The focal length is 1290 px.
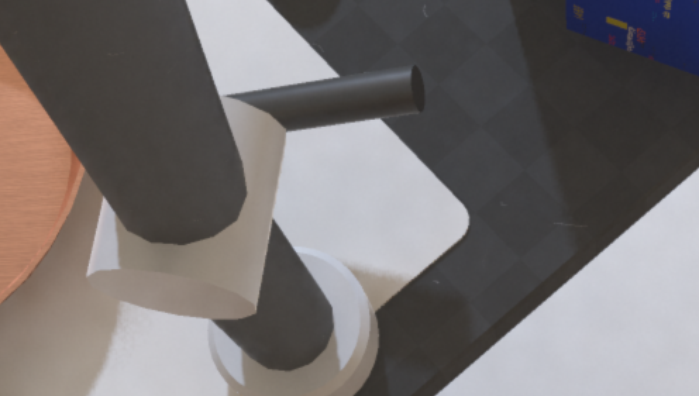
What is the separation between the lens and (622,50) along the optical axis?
2.154ft

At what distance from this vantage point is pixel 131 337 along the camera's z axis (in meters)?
0.645

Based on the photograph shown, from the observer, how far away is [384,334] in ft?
2.053

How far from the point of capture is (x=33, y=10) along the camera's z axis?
264mm

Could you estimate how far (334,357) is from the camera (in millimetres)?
588

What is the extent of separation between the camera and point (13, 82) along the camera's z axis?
0.705 meters

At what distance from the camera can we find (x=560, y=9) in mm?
670

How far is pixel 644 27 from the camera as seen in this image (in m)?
0.625
